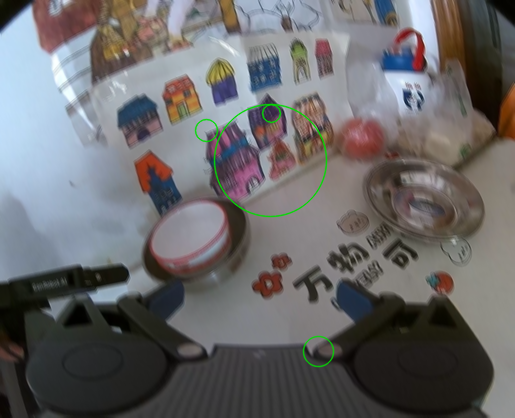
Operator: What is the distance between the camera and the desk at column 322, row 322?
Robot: 7.7 inches
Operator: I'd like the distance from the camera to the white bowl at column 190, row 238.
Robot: 9.0 inches
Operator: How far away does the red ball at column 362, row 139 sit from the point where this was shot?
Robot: 12.7 inches
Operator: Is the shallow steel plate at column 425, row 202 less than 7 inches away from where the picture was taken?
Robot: no
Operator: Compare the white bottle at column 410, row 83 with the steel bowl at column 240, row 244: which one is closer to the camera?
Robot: the steel bowl
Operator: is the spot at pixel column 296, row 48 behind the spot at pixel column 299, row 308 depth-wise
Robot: yes
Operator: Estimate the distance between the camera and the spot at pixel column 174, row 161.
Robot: 10.5 inches
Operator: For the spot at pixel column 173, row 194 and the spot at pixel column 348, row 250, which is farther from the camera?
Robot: the spot at pixel column 173, row 194
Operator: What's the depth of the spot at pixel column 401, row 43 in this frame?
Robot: 11.6 inches
